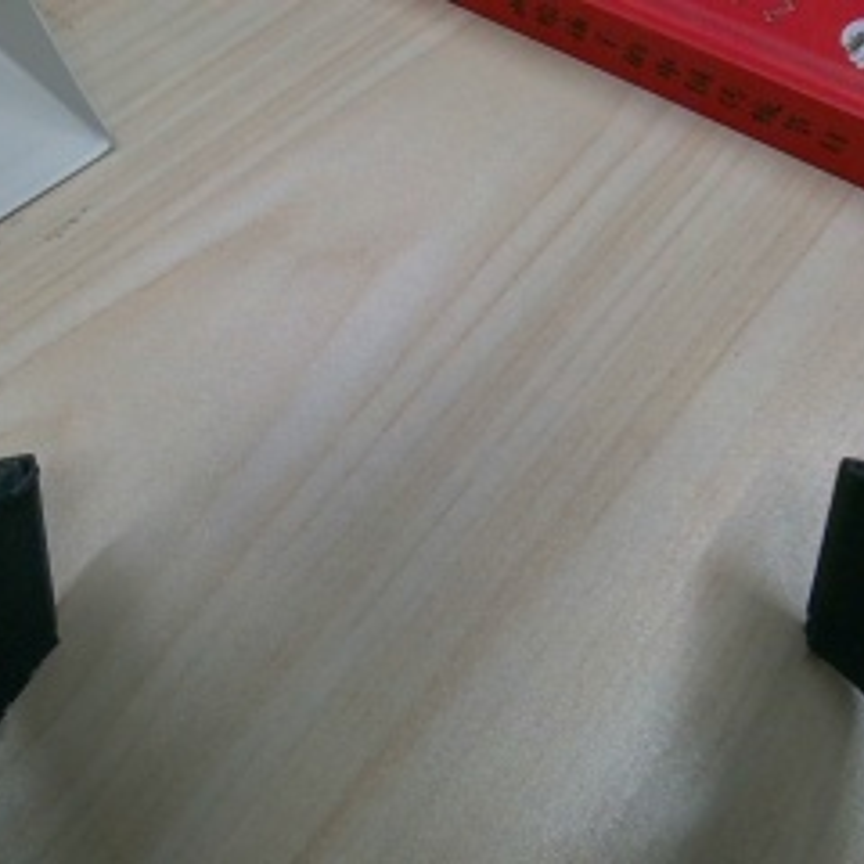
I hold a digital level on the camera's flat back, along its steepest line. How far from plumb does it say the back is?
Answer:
63 degrees.
